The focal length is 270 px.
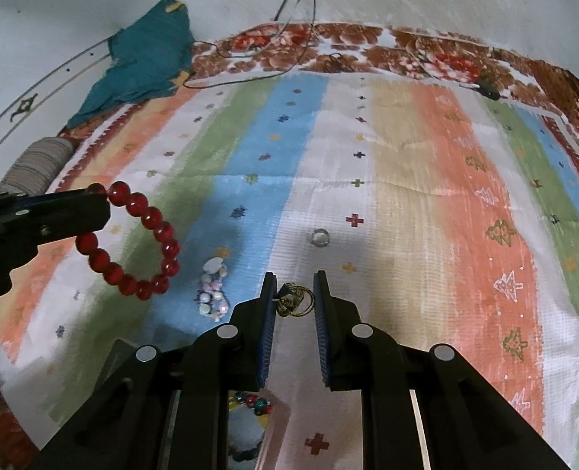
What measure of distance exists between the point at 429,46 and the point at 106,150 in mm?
941

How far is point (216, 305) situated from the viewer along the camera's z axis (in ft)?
0.836

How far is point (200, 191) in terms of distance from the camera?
0.363 metres

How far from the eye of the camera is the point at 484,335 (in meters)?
0.193

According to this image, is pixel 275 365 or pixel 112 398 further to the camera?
pixel 275 365

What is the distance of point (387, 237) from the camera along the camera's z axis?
27.6 centimetres

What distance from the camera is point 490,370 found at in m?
0.171

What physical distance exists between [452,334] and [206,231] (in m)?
0.295

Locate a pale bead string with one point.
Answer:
(213, 290)

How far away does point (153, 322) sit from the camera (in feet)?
0.805

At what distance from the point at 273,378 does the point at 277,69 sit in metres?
0.715

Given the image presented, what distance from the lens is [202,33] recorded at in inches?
31.75

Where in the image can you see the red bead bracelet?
(135, 247)

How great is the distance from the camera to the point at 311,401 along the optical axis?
187mm

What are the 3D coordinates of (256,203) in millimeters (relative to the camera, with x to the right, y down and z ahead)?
(-42, -40, 333)

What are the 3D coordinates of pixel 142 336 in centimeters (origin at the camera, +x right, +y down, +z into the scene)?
(-15.5, 10.9, 23.5)

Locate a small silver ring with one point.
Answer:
[320, 236]

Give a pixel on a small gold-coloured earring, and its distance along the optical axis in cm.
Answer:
(292, 300), 12.3 cm

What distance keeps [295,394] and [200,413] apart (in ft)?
0.566

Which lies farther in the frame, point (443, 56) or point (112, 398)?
point (443, 56)
